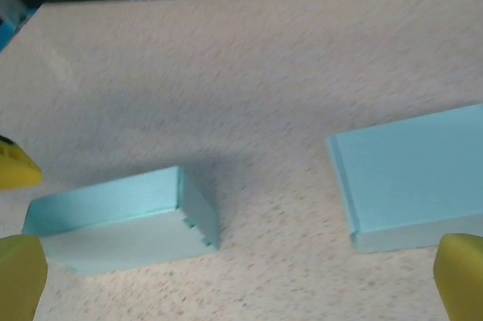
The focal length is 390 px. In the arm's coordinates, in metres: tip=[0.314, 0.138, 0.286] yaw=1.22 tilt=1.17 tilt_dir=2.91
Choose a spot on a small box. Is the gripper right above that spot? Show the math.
Small box: at (426, 177)
Where the gripper would land: below the picture
Offset right in the picture ≈ 0.101 m
Offset up in the picture ≈ 0.136 m
Picture right, in the arm's axes = (cos(yaw), sin(yaw)) = (cos(1.22), sin(1.22)) = (0.344, 0.939)
Picture up, in the arm's axes = (-sin(yaw), cos(yaw)) = (-0.939, 0.344)
Move = offset right * picture right + offset up * picture up = 0.101 * (0.344, 0.939) + 0.136 * (-0.939, 0.344) = (-0.093, 0.142) m
New position = tip + move = (0.314, 0.138) + (-0.093, 0.142) = (0.221, 0.280) m
Length of the move = sqrt((-0.093)^2 + 0.142^2) = 0.170 m
Lined up (within 0.02 m)? 0.170 >= 0.02, so no
